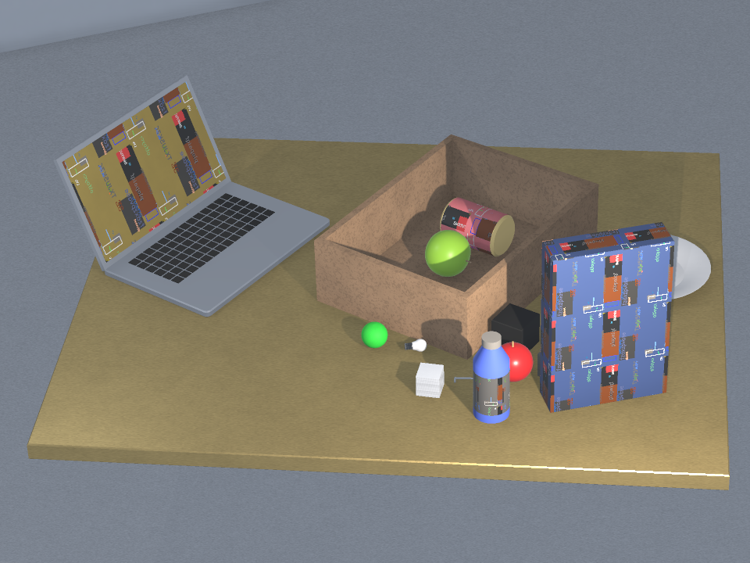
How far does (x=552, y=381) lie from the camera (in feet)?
11.768

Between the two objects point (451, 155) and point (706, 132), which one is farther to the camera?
point (706, 132)

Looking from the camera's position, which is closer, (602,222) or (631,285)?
(631,285)

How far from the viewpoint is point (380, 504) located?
4.446 metres

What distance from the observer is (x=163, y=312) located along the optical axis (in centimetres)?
387.2

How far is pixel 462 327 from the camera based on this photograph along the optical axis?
12.171 ft

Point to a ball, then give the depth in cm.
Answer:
[374,335], 374.5 cm

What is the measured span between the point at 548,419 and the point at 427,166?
0.613 metres

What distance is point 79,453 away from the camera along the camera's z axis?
3.593 meters

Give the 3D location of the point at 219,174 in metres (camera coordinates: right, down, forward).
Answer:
(-0.276, -0.190, 4.162)

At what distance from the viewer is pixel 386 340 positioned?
12.345 feet

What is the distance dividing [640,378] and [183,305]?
779 mm

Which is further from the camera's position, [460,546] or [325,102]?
[325,102]

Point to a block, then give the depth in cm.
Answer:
[430,380], 364.4 cm

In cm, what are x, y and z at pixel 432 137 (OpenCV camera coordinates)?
(13.6, -34.2, 555.1)

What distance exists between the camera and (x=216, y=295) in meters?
3.886

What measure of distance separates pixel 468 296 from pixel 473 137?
6.258 feet

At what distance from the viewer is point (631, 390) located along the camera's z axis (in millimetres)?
3634

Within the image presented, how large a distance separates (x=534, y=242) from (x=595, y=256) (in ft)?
1.123
